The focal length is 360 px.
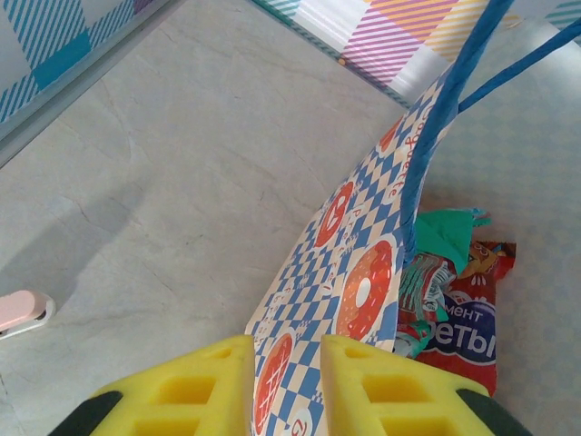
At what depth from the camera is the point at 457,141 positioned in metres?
0.273

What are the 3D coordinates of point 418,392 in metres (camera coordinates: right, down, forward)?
(0.025, 0.032, 0.065)

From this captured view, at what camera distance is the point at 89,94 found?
383 millimetres

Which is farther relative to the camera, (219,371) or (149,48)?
(149,48)

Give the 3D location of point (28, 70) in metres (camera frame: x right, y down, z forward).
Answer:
(-0.276, -0.160, 0.380)

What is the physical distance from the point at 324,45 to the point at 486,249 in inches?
15.04

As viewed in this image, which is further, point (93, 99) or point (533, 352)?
point (93, 99)

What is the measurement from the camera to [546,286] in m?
0.307

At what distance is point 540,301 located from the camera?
1.007ft

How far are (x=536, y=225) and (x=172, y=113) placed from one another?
0.386m

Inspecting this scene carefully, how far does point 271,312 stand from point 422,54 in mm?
423

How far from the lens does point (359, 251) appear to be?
17.3cm

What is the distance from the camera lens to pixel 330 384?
0.252 feet

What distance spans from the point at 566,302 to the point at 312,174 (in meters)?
0.278

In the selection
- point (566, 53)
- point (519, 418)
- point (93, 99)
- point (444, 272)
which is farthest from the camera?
point (93, 99)

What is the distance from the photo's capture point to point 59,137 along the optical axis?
35.8cm

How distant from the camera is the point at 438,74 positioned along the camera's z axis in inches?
19.75
